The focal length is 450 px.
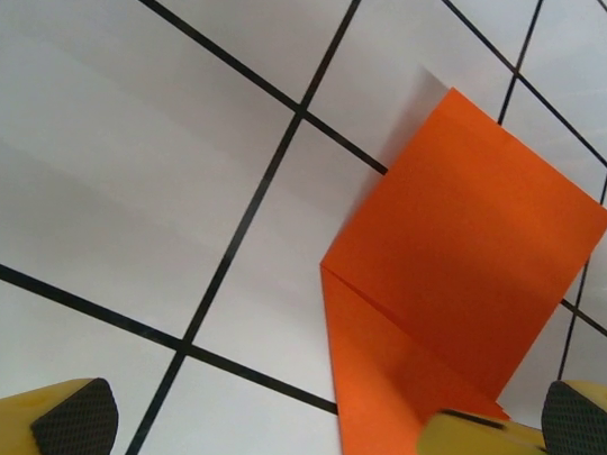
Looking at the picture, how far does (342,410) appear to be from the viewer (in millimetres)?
176

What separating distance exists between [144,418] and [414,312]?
11.6cm

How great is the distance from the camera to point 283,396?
0.166 m

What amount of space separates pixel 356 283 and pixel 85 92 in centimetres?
12.0

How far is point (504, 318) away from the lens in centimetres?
21.9

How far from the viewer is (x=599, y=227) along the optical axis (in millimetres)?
258

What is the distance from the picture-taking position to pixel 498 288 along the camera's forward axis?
0.718ft

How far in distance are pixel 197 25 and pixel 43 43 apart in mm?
50

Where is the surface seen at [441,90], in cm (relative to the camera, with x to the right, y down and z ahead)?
(6.8, -6.7, 21.6)

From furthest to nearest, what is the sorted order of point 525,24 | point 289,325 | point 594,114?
point 594,114 > point 525,24 > point 289,325

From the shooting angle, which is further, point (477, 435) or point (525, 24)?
point (525, 24)

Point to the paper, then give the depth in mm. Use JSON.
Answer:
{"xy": [471, 258], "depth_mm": 213}

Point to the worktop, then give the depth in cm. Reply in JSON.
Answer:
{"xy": [134, 135], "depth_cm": 15.1}

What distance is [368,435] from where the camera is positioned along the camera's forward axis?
7.11 inches

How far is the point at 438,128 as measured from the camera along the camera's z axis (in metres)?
0.207

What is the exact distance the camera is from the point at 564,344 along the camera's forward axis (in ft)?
0.801

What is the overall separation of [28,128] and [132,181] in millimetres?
32

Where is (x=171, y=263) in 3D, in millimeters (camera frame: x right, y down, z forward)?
(-45, 12, 152)

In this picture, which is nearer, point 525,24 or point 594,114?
point 525,24
